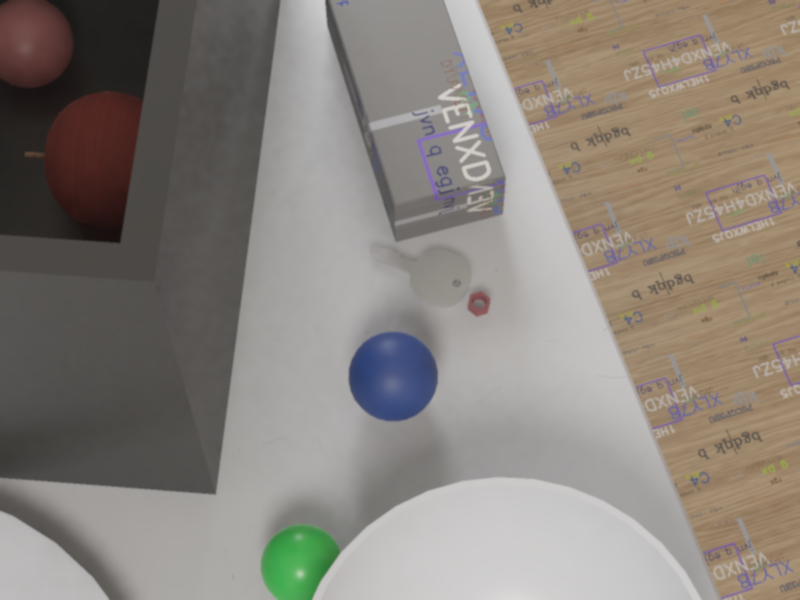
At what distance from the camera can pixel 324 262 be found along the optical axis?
3.031ft

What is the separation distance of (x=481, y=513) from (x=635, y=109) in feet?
3.476

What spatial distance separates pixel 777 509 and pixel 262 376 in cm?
87.1

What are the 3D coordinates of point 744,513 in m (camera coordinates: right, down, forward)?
(0.290, 0.179, 1.670)

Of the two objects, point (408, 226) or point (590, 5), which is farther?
point (590, 5)

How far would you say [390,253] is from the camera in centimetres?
92.2

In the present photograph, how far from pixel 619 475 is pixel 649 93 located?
1.009 metres

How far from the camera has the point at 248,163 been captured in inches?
35.65

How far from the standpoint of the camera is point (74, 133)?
88.2cm

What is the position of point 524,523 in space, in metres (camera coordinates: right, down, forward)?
(0.052, 0.093, 0.830)

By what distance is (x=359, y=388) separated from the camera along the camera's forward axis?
0.865 m

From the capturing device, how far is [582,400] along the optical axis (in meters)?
0.893

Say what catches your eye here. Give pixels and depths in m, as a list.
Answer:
- ball (297, 561): 0.827 m
- box (417, 113): 0.913 m

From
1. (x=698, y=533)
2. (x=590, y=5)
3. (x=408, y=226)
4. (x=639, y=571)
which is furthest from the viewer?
(x=590, y=5)

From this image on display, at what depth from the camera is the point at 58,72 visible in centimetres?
94.4

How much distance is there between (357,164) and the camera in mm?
945

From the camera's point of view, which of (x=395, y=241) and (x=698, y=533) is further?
(x=698, y=533)

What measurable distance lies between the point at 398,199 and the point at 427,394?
92mm
